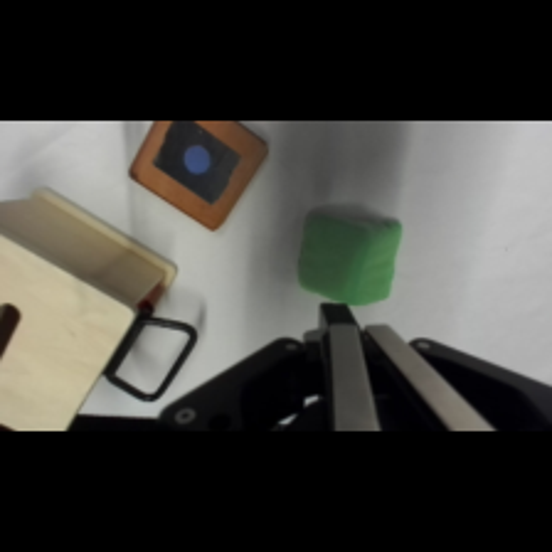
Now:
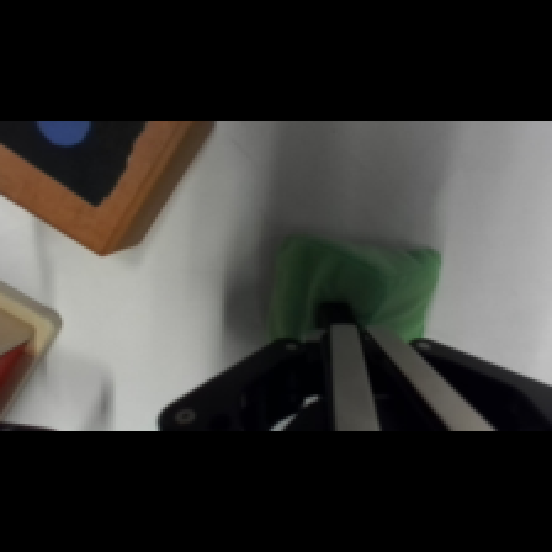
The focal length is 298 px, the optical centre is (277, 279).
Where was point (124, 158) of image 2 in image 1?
[227, 179]
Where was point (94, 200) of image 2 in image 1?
[211, 201]
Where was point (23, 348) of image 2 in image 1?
[160, 284]
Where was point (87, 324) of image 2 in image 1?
[193, 270]
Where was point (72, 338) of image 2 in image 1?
[184, 278]
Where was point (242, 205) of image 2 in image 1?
[284, 198]
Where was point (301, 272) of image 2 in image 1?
[320, 238]
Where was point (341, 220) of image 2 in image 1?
[344, 206]
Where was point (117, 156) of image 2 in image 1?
[223, 177]
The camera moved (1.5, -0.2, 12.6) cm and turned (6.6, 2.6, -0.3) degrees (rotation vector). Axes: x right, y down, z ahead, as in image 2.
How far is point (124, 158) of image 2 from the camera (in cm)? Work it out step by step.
Match in image 1: (227, 179)
Lens distortion: small
Corrected for the turn = (227, 179) rotated by (-6.6, -2.6, 0.3) degrees = (215, 215)
Parallax in x = 215 - 124 = 91 px
Pixels from centre = 215 - 277 = -62 px
Depth = (focal length × move right - pixels from centre × move ahead) / parallax = (298 × 1.5 - (-62) × 12.6) / 91 = (447 - (-781.2)) / 91 = 1228.2 / 91 = 13.5 cm
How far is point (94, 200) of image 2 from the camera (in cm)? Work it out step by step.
Match in image 1: (211, 201)
Lens distortion: small
Corrected for the turn = (211, 201) rotated by (-6.6, -2.6, 0.3) degrees = (199, 236)
Parallax in x = 199 - 94 = 105 px
Pixels from centre = 199 - 277 = -78 px
Depth = (focal length × move right - pixels from centre × move ahead) / parallax = (298 × 1.5 - (-78) × 12.6) / 105 = (447 - (-982.8)) / 105 = 1429.8 / 105 = 13.6 cm
